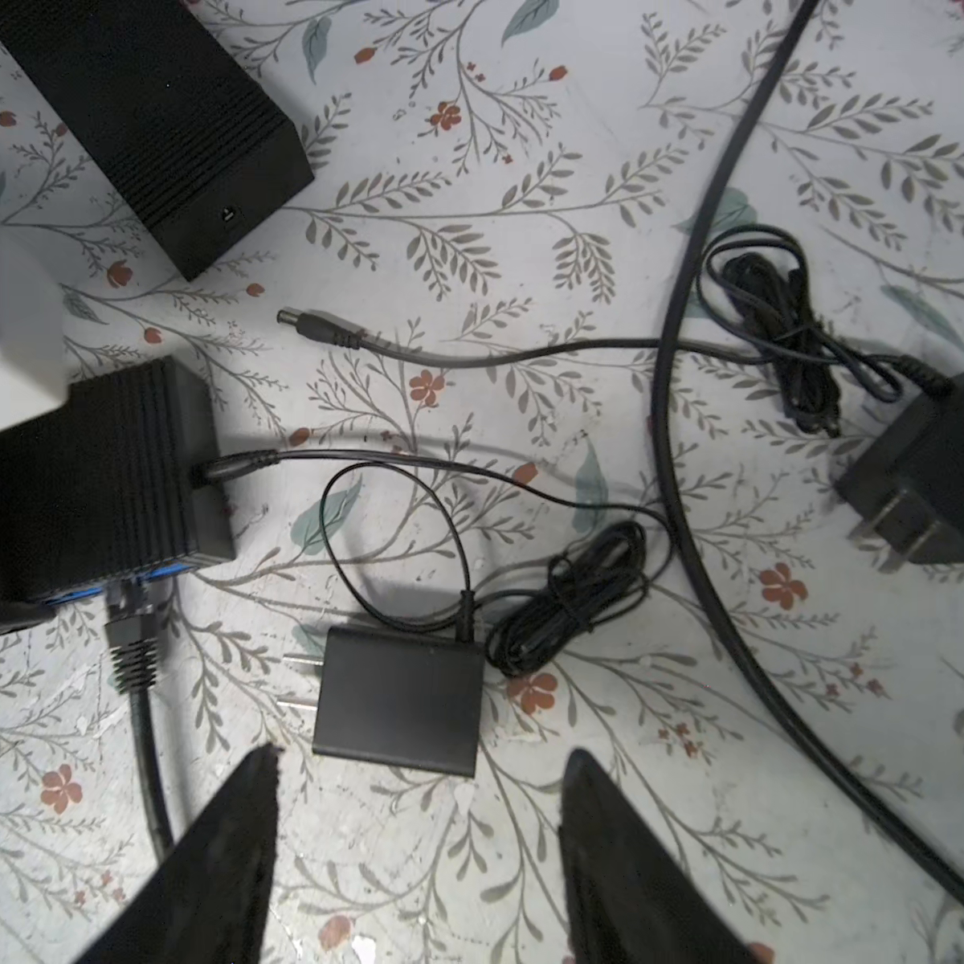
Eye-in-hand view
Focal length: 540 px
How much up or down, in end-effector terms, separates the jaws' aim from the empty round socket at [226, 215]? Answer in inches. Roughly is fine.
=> 3 in up in the wrist view.
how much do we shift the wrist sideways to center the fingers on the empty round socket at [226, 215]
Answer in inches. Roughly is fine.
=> Something like 3 in to the left.
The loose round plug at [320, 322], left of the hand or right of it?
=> Going by the photo, left.
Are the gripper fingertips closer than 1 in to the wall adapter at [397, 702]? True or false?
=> False
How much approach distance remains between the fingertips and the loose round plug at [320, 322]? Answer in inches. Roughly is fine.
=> 6 in or so.
